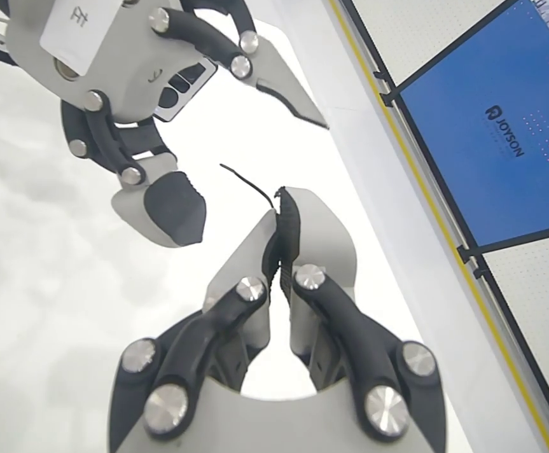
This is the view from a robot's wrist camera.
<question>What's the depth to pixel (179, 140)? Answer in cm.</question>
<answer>Its depth is about 38.5cm.</answer>
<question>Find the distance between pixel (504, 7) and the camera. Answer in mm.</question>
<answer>The depth is 1565mm.</answer>
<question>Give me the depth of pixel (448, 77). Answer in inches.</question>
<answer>Around 73.4in.</answer>
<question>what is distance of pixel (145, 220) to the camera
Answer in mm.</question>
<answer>141mm or so.</answer>
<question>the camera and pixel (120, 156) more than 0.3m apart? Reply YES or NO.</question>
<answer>NO</answer>
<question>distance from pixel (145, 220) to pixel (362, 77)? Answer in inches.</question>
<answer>Close to 90.5in.</answer>
